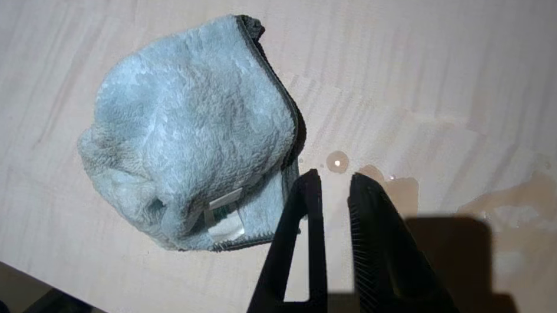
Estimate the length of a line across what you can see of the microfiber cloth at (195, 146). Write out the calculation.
True span ≈ 13.4 cm
Edge pixels: (93, 183), (297, 110)
Span in pixels = √((297 - 93)² + (183 - 110)²) = 217 px
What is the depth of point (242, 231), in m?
0.232
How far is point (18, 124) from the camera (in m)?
0.285
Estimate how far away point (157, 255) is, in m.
0.274
